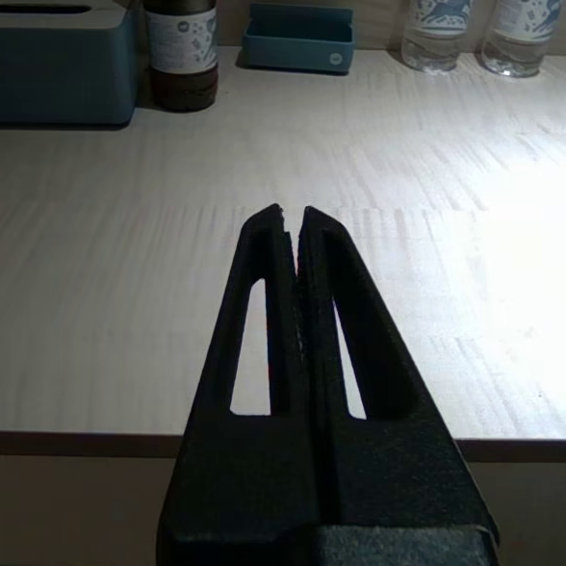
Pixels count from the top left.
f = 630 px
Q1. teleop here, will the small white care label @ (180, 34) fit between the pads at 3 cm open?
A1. no

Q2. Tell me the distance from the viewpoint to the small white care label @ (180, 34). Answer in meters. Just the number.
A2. 0.539

